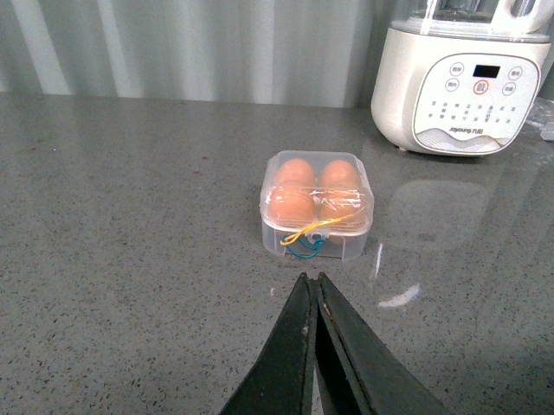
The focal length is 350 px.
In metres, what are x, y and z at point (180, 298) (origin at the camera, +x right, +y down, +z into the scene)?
(-0.073, 0.066, 0.263)

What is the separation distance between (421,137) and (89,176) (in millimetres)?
439

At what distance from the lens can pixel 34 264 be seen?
0.287 metres

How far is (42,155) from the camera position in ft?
1.540

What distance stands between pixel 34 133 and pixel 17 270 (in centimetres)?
35.0

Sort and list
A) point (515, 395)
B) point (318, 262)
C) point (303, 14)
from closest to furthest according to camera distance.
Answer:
point (515, 395) → point (318, 262) → point (303, 14)

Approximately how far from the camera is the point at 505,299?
0.908ft

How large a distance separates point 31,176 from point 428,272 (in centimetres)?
45.5

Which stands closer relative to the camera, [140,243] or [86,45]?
[140,243]

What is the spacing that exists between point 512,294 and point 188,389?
262 mm

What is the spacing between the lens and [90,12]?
63.9 cm

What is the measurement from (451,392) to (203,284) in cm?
18.6

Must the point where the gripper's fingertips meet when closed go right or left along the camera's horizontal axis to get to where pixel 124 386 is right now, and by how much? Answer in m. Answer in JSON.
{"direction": "left", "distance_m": 0.100}

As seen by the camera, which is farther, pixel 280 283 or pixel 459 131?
pixel 459 131

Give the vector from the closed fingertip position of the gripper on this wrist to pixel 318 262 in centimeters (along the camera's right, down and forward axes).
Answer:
(2.8, 2.3, 20.5)

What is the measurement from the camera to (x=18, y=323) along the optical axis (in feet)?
0.782

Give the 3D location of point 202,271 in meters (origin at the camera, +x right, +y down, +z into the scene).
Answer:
(-0.062, 0.050, 0.289)

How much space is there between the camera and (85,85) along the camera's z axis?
2.351ft

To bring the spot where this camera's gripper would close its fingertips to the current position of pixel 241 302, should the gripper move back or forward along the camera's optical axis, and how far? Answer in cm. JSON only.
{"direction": "forward", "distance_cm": 16.2}

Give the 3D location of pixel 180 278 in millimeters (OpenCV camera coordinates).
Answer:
(-78, 54, 281)

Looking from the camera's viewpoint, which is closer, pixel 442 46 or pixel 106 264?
pixel 106 264

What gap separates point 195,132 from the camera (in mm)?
567

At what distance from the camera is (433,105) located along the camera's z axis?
1.481ft

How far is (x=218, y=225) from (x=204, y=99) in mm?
465

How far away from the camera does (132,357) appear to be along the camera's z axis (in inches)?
8.67

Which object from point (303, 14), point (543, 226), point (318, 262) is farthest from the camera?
point (303, 14)

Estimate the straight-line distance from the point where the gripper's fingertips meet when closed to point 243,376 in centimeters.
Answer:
14.0
